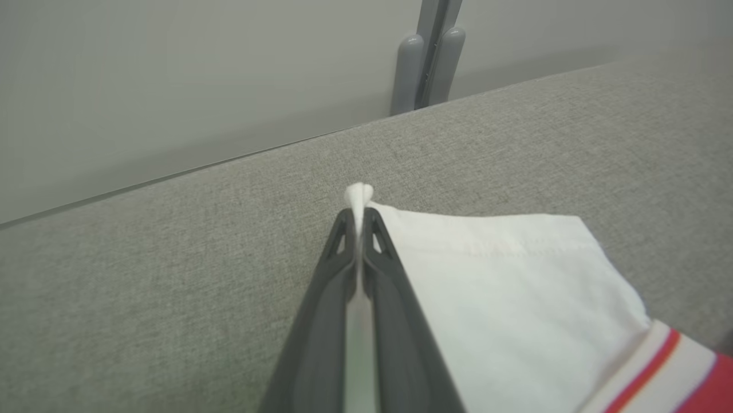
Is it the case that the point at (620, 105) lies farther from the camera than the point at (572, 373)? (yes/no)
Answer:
Yes
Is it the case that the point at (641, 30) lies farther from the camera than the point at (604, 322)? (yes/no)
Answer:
Yes
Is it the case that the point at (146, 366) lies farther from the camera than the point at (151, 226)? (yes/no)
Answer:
No
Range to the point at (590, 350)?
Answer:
0.101 m
